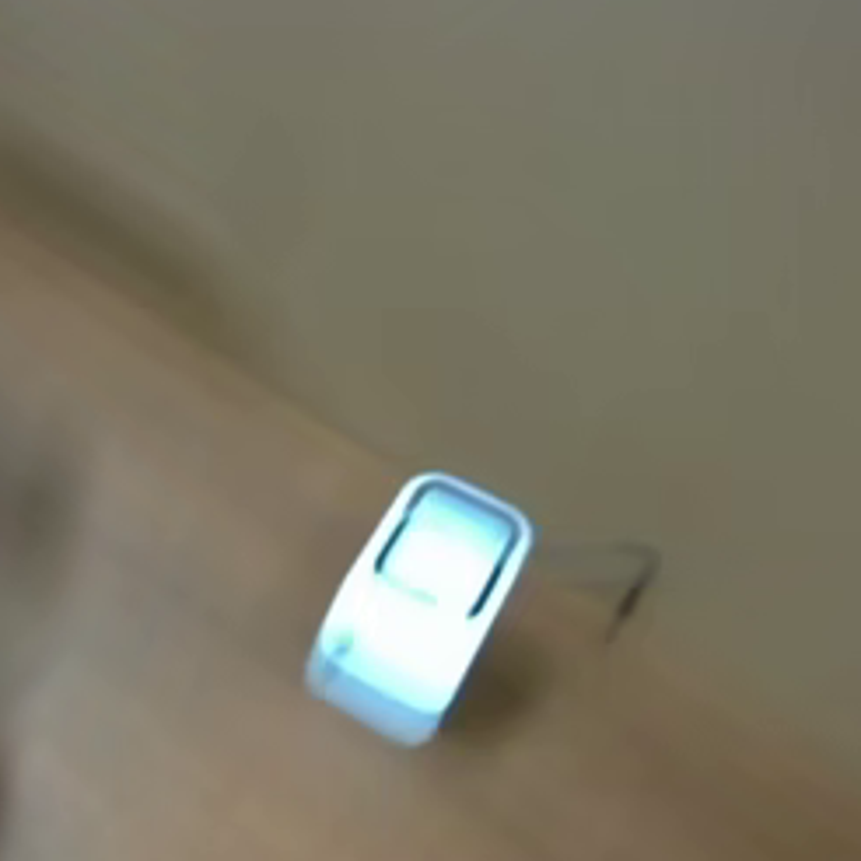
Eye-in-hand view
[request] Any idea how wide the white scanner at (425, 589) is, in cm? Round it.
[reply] I'd estimate 9 centimeters.
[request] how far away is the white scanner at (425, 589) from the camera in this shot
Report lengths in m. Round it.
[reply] About 0.68 meters.
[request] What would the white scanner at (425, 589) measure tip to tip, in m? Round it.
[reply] It's about 0.16 meters long.
